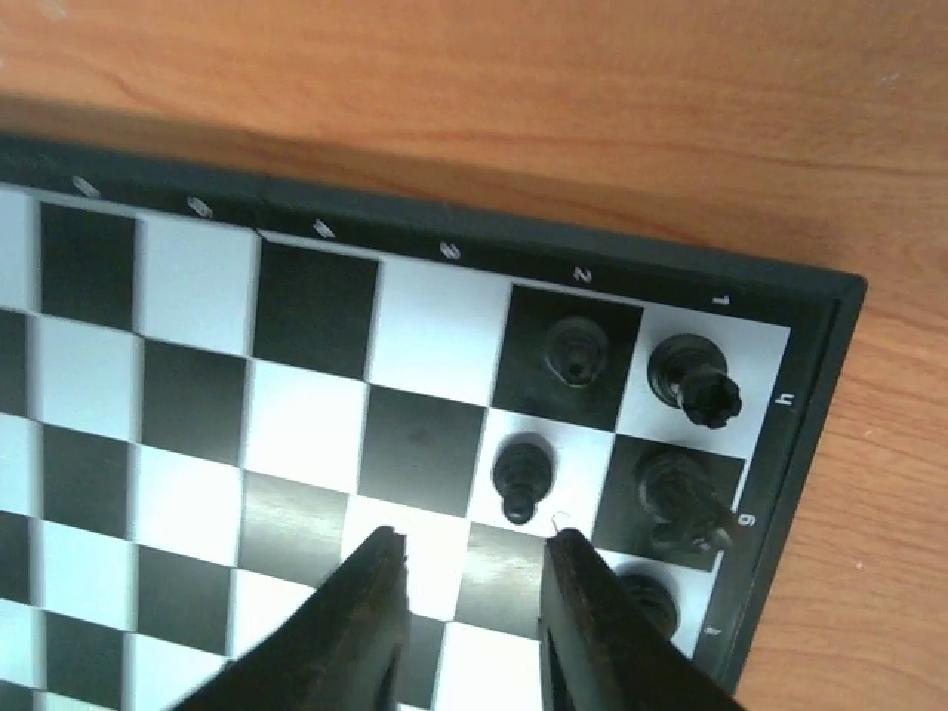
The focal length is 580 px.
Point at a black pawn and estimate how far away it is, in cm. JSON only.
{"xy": [522, 467], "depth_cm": 13.7}
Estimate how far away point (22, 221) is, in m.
0.15
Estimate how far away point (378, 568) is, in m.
0.07
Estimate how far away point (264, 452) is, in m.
0.16
